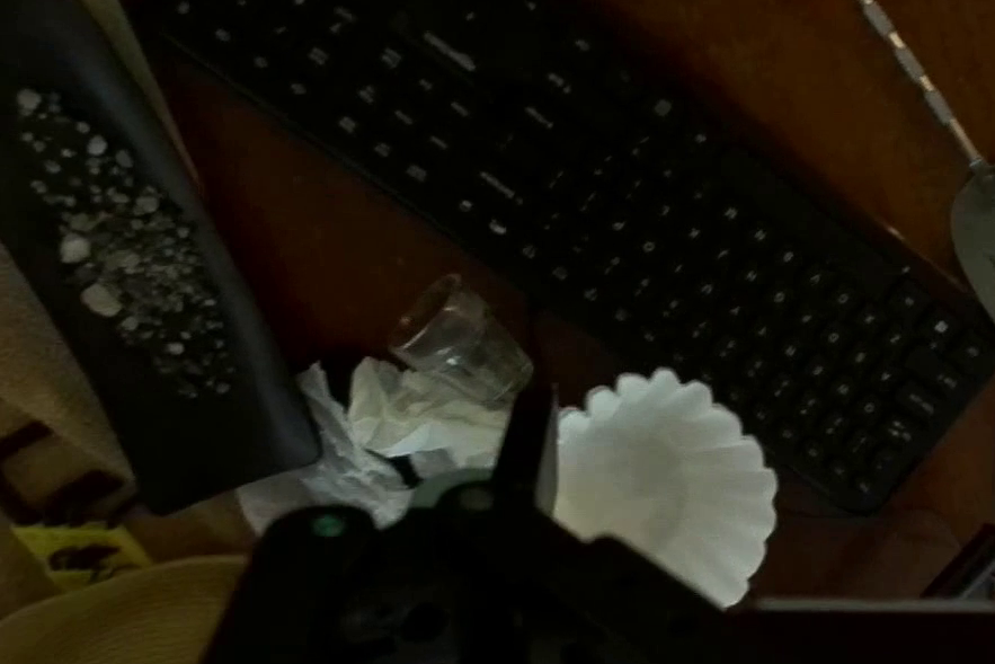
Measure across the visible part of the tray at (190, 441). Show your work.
Real size ≈ 9.7 cm
Edges: (29, 283), (190, 182)
Size in the image = sqrt((190 - 29)^2 + (283 - 182)^2) = 190 px
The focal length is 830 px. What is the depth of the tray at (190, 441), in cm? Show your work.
Distance = focal length * real size / size in the image = 830 * 9.7 / 190 = 42.4 cm
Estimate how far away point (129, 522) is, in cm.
46.8
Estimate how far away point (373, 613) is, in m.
0.109
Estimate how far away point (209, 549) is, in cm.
47.5
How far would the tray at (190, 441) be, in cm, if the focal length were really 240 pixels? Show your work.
Distance = focal length * real size / size in the image = 240 * 9.7 / 190 = 12.3 cm
